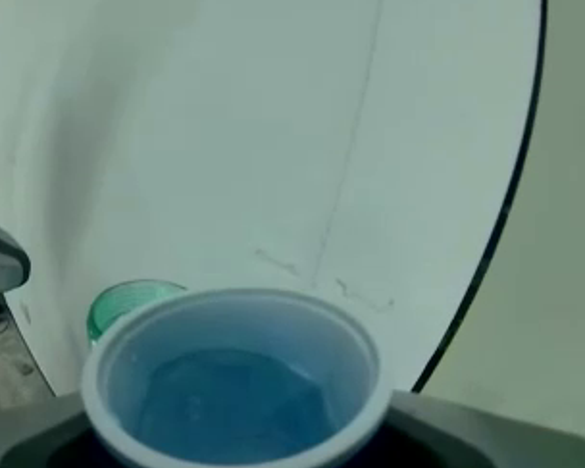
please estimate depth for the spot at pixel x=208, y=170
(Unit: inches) Approximately 9.3 in
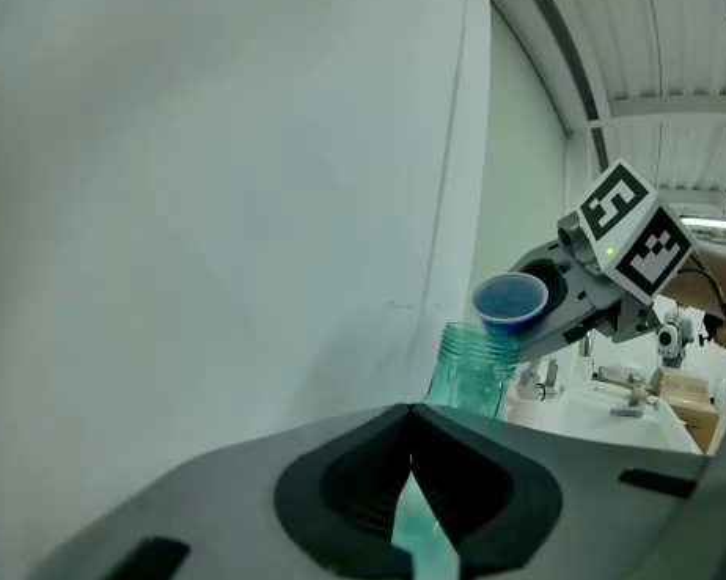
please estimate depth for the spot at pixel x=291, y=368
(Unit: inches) Approximately 8.0 in
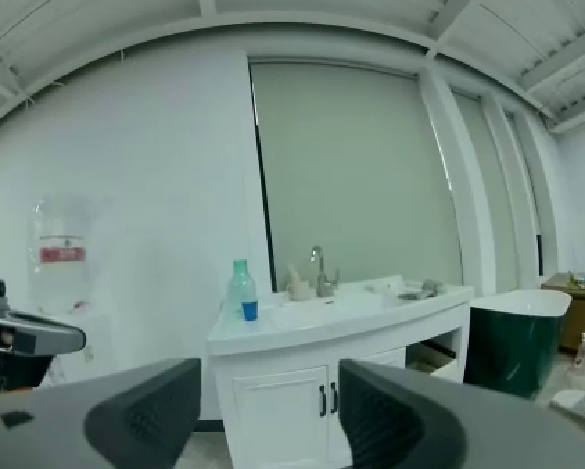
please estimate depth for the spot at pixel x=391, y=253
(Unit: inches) Approximately 54.8 in
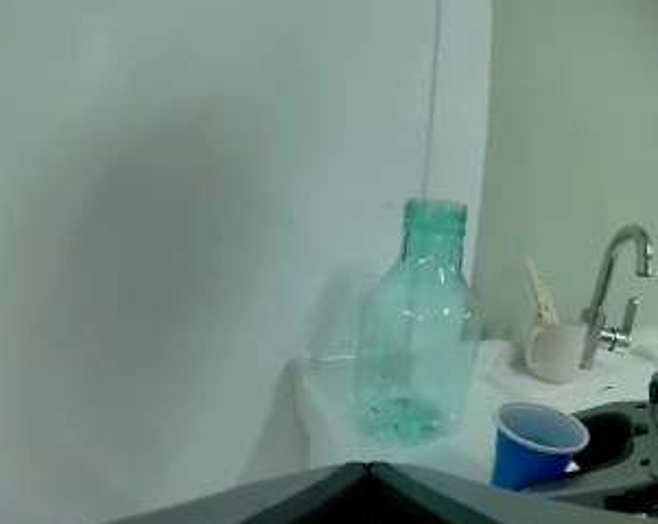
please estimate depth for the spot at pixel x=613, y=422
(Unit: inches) Approximately 7.3 in
